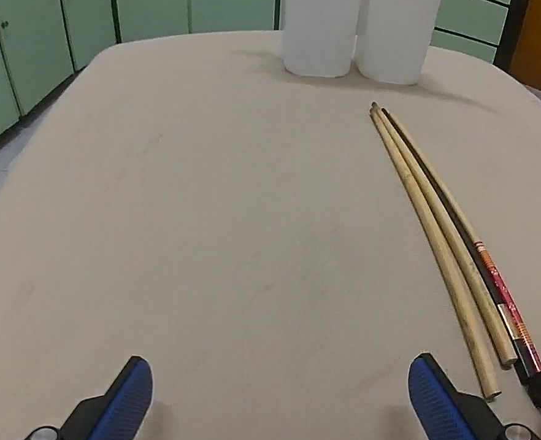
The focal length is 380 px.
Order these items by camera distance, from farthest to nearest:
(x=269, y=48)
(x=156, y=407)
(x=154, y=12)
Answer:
(x=154, y=12) → (x=269, y=48) → (x=156, y=407)

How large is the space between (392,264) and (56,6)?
6.103 feet

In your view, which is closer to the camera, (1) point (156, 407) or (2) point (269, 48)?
(1) point (156, 407)

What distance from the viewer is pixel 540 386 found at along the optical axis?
0.119 meters

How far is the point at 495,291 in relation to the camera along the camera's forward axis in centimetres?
16.1

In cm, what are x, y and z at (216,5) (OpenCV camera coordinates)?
(-27.8, -111.0, 170.0)

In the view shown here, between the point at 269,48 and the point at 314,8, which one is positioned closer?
the point at 314,8

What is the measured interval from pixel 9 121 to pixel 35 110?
0.780 ft

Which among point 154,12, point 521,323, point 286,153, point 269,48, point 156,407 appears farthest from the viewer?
point 154,12

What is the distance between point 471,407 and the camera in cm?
7.7

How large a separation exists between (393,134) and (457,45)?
1714 mm

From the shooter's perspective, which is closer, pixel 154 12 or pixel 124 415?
pixel 124 415

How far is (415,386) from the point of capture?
105 mm

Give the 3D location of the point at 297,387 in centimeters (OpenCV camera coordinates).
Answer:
(1.0, 6.3, 13.2)

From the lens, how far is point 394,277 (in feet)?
0.566

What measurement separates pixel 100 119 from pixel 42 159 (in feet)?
0.203

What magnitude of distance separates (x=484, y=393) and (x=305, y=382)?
7.7cm

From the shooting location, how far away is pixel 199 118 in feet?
0.915

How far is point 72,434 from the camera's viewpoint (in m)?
0.069

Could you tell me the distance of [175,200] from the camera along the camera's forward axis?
0.209m

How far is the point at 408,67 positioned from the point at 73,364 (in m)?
0.369

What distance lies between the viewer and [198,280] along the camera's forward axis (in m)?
0.169

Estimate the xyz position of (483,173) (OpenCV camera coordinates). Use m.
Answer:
(0.155, -0.037, 0.244)
